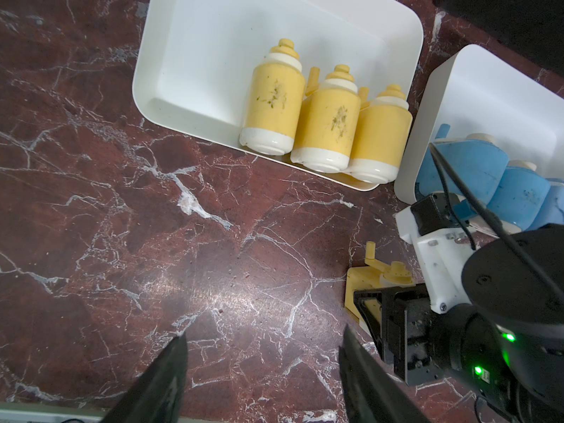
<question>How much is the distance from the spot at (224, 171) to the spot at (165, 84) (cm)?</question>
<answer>10.4 centimetres</answer>
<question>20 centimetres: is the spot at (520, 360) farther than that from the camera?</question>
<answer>Nope</answer>
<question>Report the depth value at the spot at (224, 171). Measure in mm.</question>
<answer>269 millimetres</answer>
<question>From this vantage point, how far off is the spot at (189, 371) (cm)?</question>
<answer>28.5 centimetres</answer>
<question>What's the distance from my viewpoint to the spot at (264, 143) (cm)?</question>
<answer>19.6 centimetres</answer>
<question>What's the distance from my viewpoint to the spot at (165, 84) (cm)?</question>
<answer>23.9 centimetres</answer>
